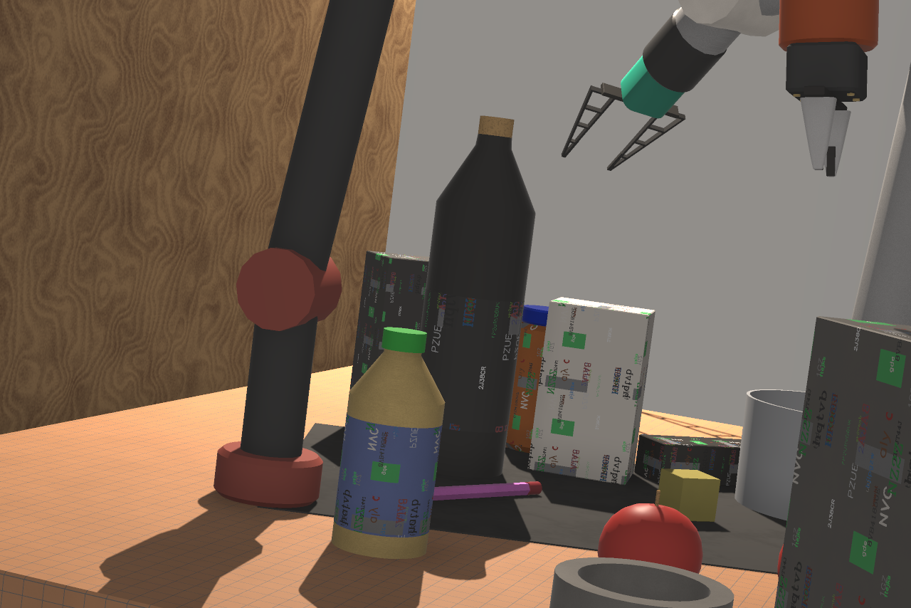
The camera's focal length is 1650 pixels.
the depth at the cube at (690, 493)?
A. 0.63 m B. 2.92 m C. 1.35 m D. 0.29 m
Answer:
C.
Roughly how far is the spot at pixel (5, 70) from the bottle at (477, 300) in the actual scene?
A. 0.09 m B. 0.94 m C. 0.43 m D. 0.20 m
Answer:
C.
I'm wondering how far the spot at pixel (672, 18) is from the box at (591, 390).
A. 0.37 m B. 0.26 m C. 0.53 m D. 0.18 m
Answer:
C.
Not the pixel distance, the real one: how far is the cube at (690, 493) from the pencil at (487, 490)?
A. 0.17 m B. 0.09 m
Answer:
A.
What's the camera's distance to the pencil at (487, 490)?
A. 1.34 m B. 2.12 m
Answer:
A.
